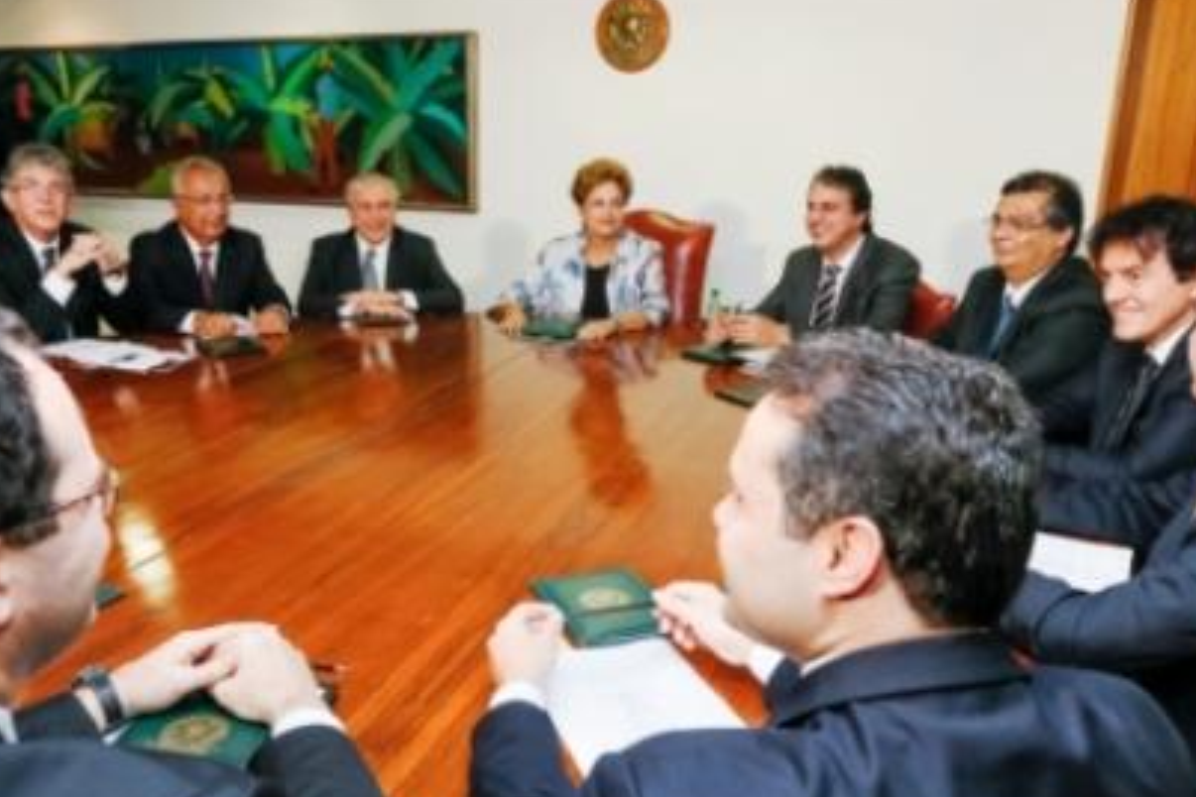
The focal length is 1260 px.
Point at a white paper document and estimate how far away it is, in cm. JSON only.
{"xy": [629, 697], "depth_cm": 160.8}
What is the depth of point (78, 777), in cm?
102.7
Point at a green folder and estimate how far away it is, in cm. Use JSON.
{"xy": [197, 733], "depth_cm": 149.1}
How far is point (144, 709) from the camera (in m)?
1.512
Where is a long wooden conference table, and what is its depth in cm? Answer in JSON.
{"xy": [403, 518], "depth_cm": 223.3}
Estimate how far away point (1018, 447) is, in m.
1.210
